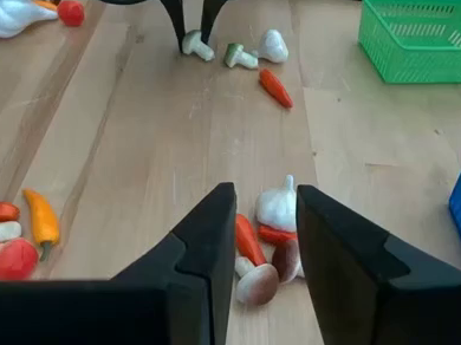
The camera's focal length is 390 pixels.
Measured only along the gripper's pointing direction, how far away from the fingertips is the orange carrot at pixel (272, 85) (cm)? ~29 cm
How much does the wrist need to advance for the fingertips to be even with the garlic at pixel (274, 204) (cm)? ~15 cm
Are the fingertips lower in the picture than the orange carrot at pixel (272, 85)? yes
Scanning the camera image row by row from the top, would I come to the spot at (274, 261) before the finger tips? no
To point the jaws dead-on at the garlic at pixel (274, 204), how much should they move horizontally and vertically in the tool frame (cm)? 2 cm to the right; 9 cm down
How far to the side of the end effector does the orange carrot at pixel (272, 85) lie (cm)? 3 cm to the right
